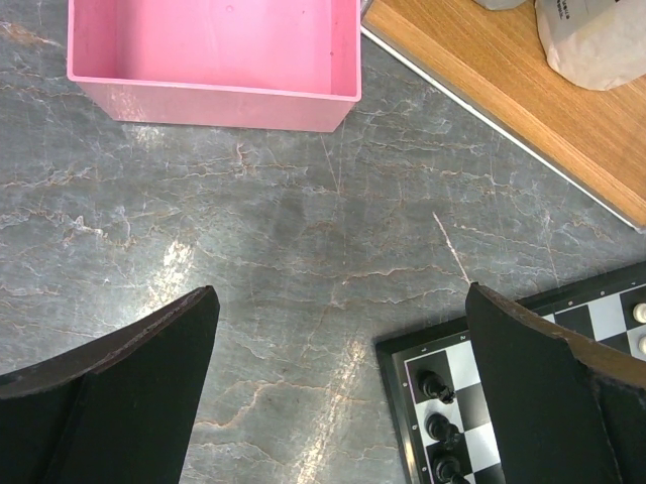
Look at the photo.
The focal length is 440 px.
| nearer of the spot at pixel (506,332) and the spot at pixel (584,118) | the spot at pixel (506,332) |
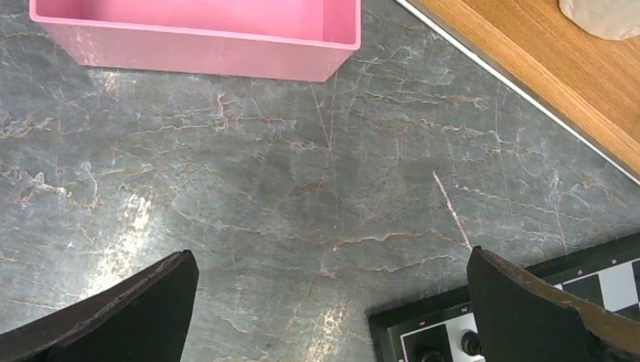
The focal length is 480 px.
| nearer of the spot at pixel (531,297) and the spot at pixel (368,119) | the spot at pixel (531,297) |
